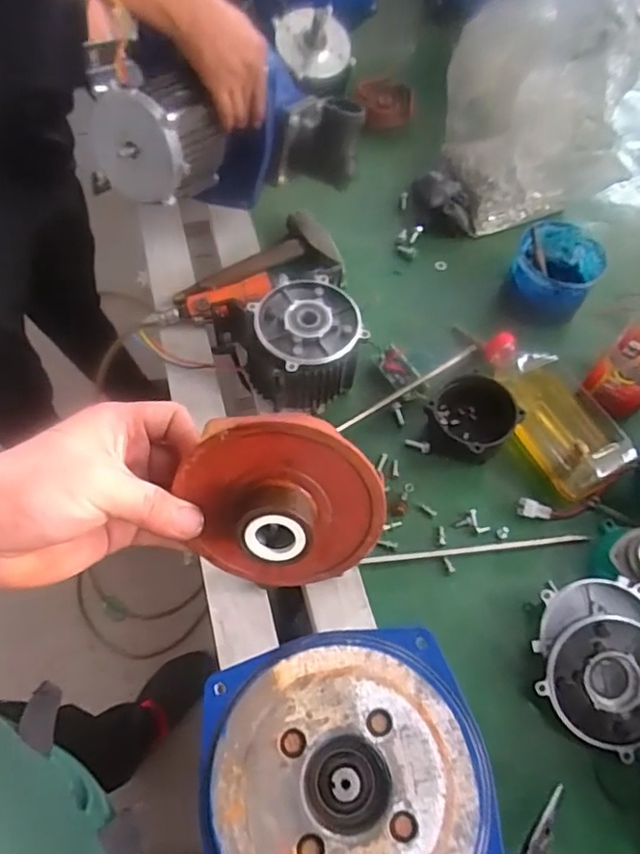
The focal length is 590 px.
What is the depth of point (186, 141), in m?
0.673
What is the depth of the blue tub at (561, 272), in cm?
80.9
